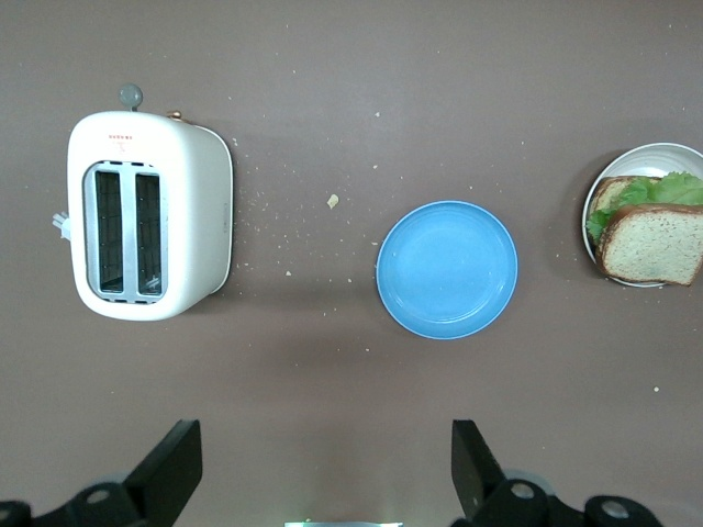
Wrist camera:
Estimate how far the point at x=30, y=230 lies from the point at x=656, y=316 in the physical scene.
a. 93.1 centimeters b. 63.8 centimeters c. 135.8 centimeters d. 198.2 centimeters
a. 93.1 centimeters
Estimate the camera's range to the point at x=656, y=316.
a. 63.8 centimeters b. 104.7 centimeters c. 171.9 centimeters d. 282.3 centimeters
a. 63.8 centimeters
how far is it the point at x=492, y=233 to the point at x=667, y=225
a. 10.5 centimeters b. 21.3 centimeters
b. 21.3 centimeters
